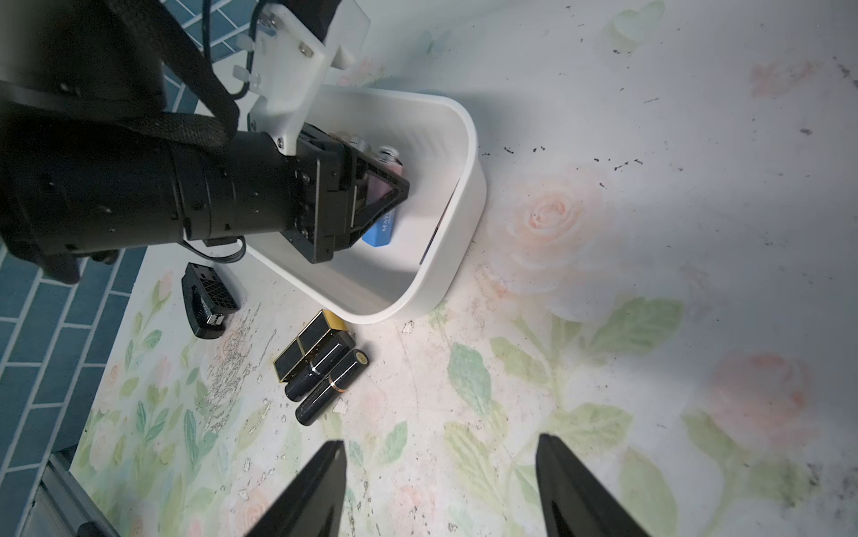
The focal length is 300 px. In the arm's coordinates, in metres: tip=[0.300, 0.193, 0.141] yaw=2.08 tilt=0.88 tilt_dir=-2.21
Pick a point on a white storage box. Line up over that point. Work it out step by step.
White storage box: pixel (465, 186)
Spot straight below the gripper: (520, 414)
Error right in the picture ≈ -0.012 m
Error up in the picture ≈ 0.133 m
Picture right, in the arm's axes = (cos(yaw), sin(yaw)) = (cos(2.08), sin(2.08)) = (-0.487, 0.873)
Picture up, in the arm's axes = (-sin(yaw), cos(yaw)) = (-0.873, -0.487)
Move = error right * picture right + error up * picture up = -0.012 * (-0.487, 0.873) + 0.133 * (-0.873, -0.487) = (-0.110, -0.075) m
Goal = tip + move = (0.300, 0.193) + (-0.110, -0.075) = (0.190, 0.118) m
Length of the move = sqrt((-0.110)^2 + (-0.075)^2) = 0.133 m
Lined up before moving (within 0.02 m)? 0.133 >= 0.02, so no
